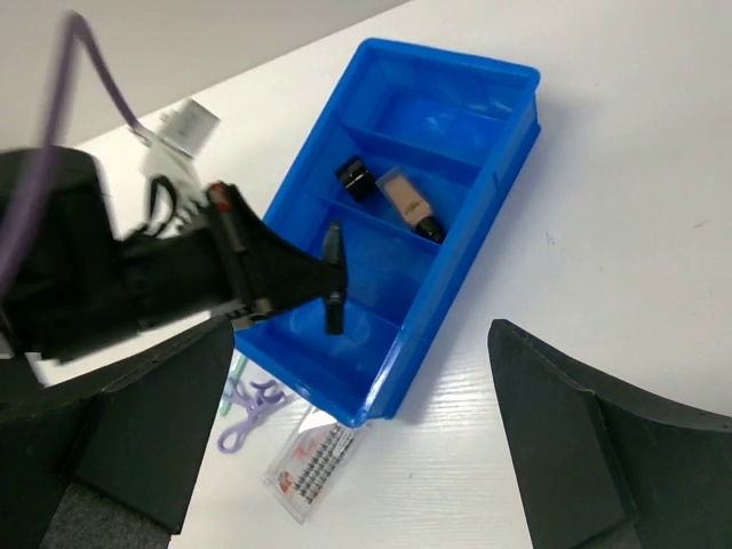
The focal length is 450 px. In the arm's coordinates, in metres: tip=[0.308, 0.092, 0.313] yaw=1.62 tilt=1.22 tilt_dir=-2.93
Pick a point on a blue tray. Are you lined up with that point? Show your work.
Blue tray: at (448, 117)
Going straight down, the gripper lands at: (505, 385)
Gap right in the image: about -0.034 m
Gap up in the image: about 0.292 m
Image right, in the arm's axes = (cos(yaw), sin(yaw)) = (cos(1.62), sin(1.62)) = (-0.049, 0.999)
Image up, in the arm's axes = (-sin(yaw), cos(yaw)) = (-0.999, -0.049)
Move = gap right * image right + gap up * image up = -0.034 * (-0.049, 0.999) + 0.292 * (-0.999, -0.049) = (-0.290, -0.048) m
Target = tip + move = (0.308, 0.092) + (-0.290, -0.048) = (0.018, 0.044) m
Length of the move = sqrt((-0.290)^2 + (-0.048)^2) = 0.294 m
Lined up (within 0.02 m)? 0.294 >= 0.02, so no
